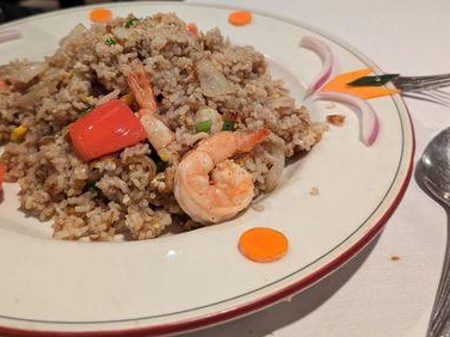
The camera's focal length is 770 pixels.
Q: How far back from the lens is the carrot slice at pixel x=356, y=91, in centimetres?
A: ~44.7 cm
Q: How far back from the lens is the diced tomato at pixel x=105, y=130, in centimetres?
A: ~39.3 cm
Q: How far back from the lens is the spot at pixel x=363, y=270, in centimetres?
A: ~35.7 cm
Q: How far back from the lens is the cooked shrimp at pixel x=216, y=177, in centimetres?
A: ~37.4 cm
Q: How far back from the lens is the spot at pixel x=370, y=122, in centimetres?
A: ~41.2 cm
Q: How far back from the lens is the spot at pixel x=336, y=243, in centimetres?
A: ~33.6 cm
